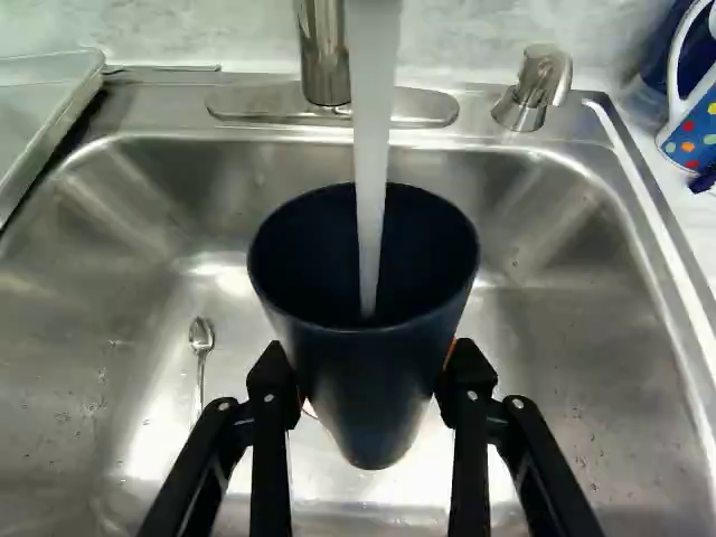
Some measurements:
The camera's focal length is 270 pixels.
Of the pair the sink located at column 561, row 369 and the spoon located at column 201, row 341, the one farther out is the spoon.
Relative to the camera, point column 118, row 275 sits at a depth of 12.2 in.
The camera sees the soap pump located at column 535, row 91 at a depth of 9.7 in.
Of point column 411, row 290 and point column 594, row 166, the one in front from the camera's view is point column 411, row 290.
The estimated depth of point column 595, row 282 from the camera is 9.8 in.
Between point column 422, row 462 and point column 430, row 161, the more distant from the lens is point column 422, row 462.
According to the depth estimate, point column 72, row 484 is 10.5 in from the camera.
